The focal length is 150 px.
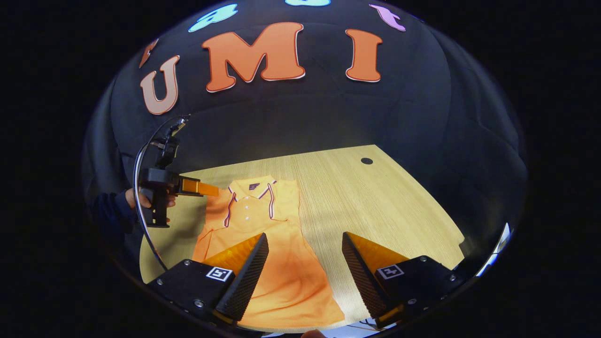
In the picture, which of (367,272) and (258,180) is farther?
(258,180)

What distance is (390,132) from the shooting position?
636 millimetres

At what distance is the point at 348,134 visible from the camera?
0.631 metres

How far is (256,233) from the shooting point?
1.125ft

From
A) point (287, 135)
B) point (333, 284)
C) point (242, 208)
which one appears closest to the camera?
point (333, 284)

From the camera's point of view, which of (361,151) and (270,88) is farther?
(361,151)

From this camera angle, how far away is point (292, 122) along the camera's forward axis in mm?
553

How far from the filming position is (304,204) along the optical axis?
16.72 inches

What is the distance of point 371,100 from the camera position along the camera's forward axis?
50.4 centimetres

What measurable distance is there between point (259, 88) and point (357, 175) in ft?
1.620

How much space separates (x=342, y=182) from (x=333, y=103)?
0.337 meters

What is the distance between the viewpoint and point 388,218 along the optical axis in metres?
0.345

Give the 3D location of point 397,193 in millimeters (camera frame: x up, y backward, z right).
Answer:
(-75, -418, 317)

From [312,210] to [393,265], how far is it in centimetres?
34.5

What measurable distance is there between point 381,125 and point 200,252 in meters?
0.867

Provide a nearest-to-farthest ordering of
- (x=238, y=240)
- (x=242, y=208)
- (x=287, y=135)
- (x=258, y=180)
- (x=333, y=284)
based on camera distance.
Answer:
(x=333, y=284), (x=238, y=240), (x=242, y=208), (x=258, y=180), (x=287, y=135)

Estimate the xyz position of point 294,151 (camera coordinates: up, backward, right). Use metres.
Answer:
(0.109, -0.661, -0.032)

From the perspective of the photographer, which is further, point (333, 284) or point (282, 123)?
point (282, 123)

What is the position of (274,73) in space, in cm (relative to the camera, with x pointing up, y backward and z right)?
(37.4, -39.3, -9.0)

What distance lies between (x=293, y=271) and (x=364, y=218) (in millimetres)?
234

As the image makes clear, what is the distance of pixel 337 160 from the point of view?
61.3cm

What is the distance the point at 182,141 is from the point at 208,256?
0.559 metres

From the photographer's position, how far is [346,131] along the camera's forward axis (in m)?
0.617
